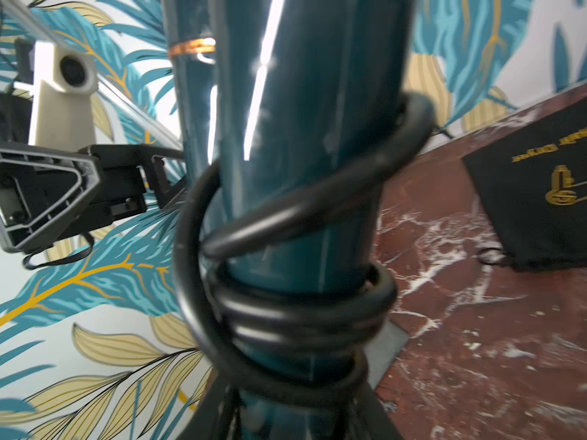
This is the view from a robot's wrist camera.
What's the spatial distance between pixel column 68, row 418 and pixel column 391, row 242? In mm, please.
~755 mm
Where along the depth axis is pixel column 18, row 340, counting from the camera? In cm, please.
~48.8 cm
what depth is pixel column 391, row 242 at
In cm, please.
~50.0 cm
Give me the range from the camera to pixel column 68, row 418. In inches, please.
~20.2 in
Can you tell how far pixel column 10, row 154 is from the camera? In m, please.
~0.147 m
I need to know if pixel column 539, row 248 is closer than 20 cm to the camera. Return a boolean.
false
